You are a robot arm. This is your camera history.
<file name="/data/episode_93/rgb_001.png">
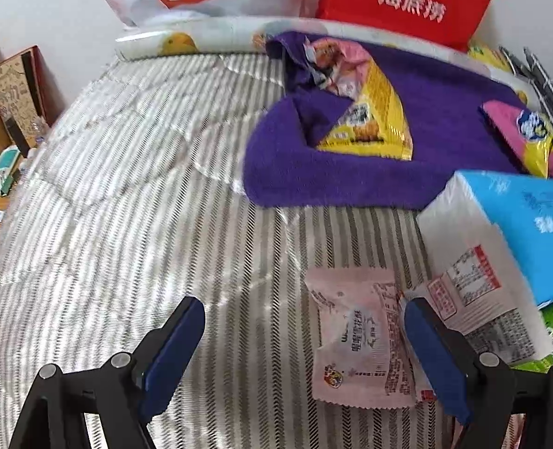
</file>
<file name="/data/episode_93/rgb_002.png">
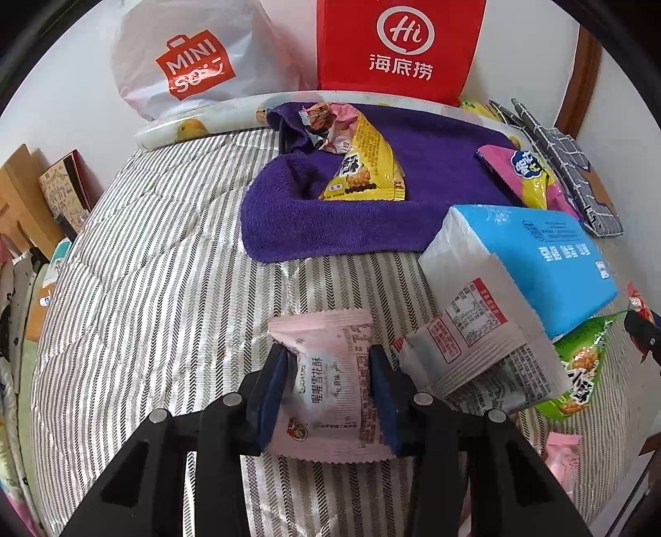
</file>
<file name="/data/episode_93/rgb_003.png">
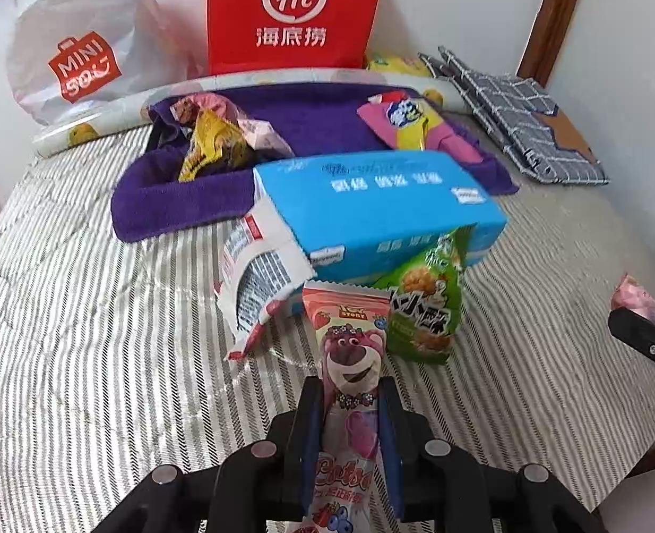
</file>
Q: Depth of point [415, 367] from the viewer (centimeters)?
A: ~18.3cm
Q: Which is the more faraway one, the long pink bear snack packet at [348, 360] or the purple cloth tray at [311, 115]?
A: The purple cloth tray
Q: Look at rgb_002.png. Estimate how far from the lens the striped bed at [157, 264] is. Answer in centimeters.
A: ~15.8cm
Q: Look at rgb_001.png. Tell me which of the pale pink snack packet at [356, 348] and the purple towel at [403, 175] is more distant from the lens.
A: The purple towel
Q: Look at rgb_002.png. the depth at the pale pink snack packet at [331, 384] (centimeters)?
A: ~10.2cm
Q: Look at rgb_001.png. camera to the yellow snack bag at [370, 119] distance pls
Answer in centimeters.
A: ~17.1cm
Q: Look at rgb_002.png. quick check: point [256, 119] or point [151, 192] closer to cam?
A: Point [151, 192]
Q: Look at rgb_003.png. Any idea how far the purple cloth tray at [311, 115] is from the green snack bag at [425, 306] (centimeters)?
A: ~30.0cm
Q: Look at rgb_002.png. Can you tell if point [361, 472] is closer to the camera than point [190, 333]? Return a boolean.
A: True
